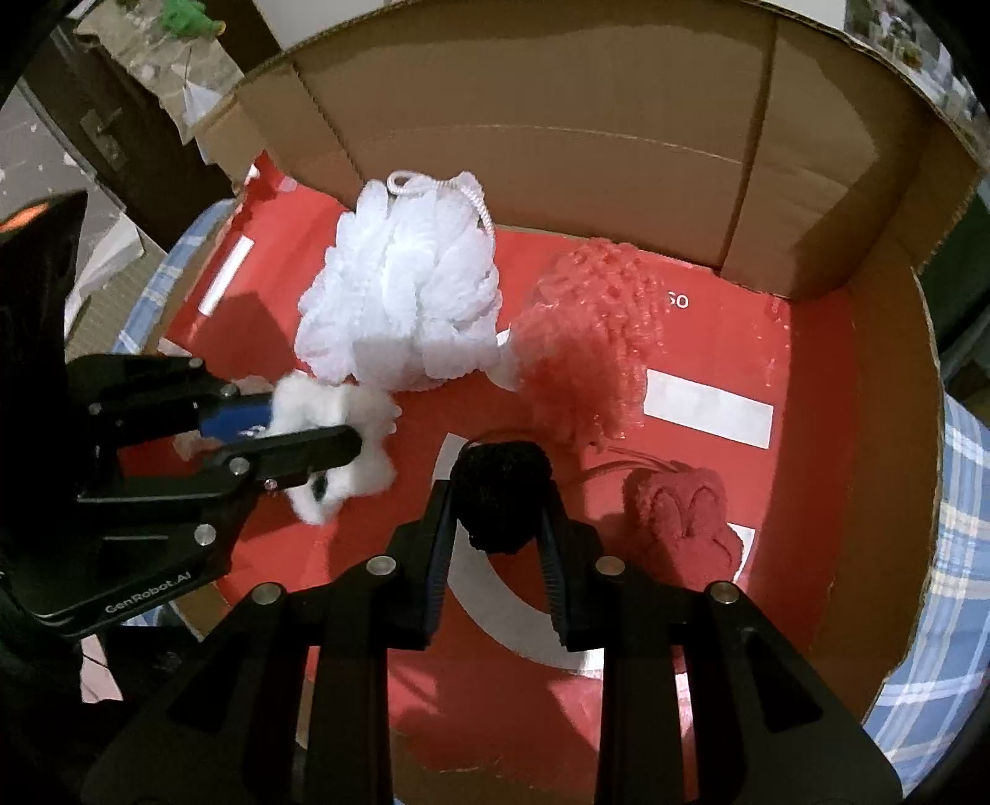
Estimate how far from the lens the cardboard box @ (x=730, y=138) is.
Depth: 3.8 inches.
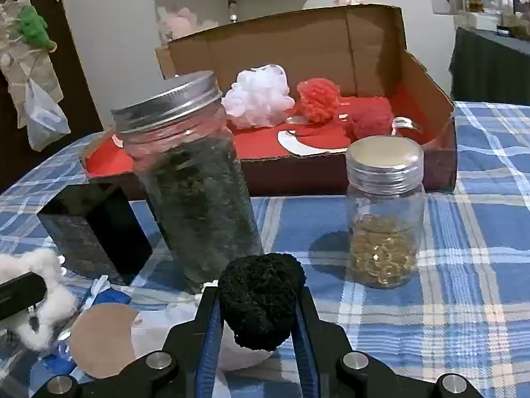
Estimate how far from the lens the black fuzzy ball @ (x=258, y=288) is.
Depth: 4.1 inches.
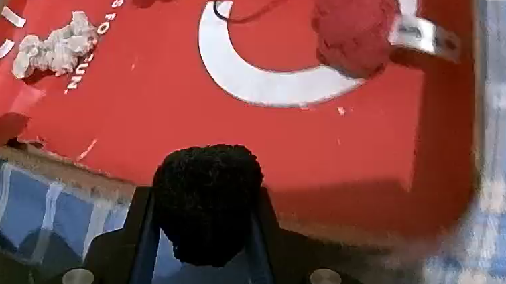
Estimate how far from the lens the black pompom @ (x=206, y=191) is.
Depth: 4.1 inches.
